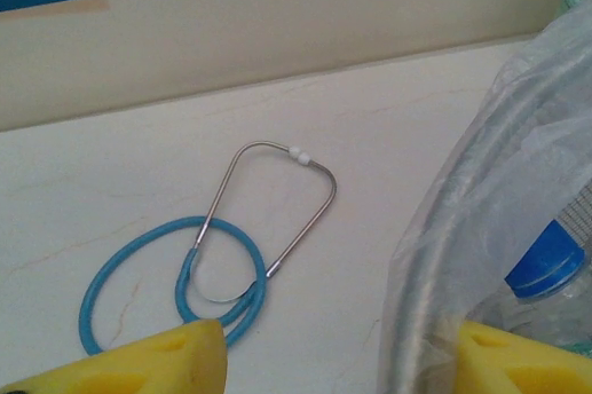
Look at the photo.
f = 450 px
The horizontal offset in the image from the tool tip to the stethoscope at (242, 315) is sixty-eight millimetres left.
The along-axis distance from the fingertips to the stethoscope at (242, 315) works out to two hundred fifteen millimetres.
